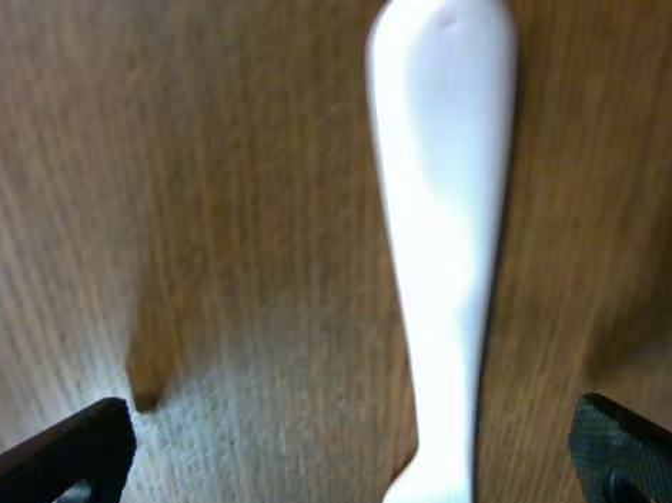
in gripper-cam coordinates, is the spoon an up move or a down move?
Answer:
up
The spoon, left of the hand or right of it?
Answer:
right
